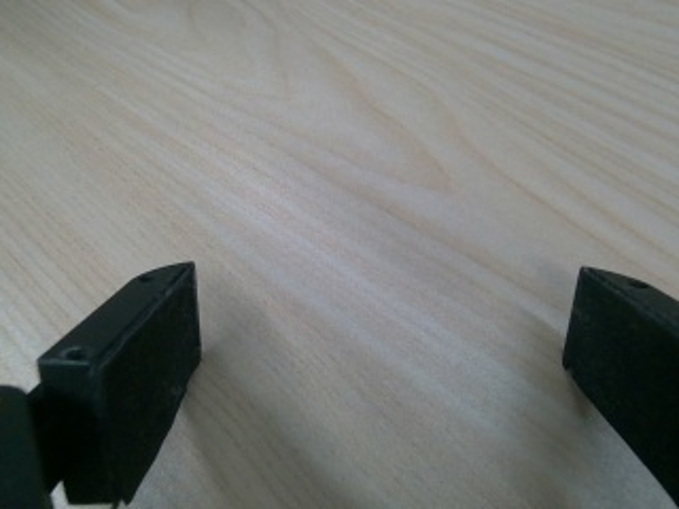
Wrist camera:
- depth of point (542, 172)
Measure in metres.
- Point (542, 172) sits about 0.128 metres away.
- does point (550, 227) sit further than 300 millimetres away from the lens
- no
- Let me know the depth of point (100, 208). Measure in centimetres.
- Around 12.2 centimetres.
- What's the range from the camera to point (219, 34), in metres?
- It's 0.156 metres away.
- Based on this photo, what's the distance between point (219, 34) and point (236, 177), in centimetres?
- About 6.2 centimetres, straight-line.
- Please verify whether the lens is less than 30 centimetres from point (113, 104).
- yes
